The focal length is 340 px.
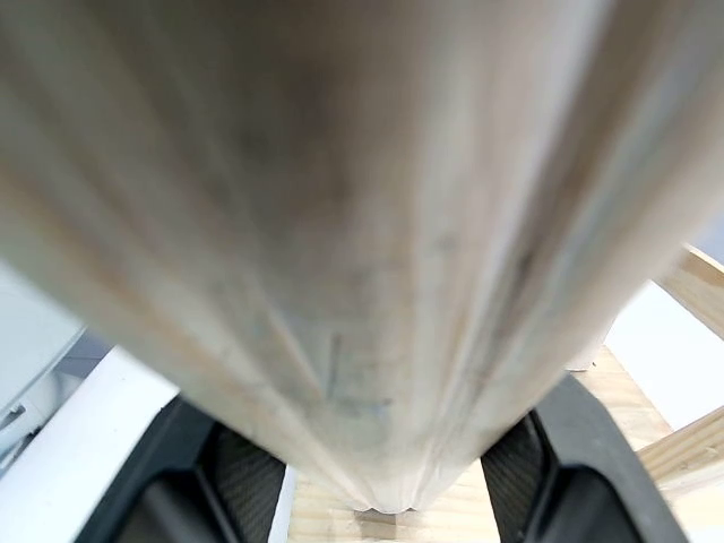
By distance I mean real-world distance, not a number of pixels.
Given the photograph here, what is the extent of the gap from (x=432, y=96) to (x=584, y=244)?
4.1cm

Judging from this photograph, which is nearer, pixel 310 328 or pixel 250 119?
pixel 250 119

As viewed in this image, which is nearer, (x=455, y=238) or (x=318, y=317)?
(x=455, y=238)

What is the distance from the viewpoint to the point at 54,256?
78 mm

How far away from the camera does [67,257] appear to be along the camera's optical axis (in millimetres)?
78

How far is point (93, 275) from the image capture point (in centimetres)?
7.9

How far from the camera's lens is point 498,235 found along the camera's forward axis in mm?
65

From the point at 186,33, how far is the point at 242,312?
0.180 ft

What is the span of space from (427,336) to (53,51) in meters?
0.083

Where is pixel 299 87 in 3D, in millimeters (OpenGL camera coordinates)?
(-11, 29, -49)

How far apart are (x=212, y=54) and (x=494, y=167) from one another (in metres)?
0.048

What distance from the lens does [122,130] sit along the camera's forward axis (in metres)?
0.055

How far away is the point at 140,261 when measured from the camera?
0.073 metres

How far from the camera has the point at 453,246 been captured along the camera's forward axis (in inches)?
2.24

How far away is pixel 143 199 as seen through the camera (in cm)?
5.9

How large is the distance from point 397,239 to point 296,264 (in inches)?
0.71

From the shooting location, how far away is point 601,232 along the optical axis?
0.220ft

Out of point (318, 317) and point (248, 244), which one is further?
point (318, 317)

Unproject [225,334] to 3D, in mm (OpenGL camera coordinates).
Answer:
(-38, -11, -85)

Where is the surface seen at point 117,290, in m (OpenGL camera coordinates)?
(-0.061, 0.000, -0.081)
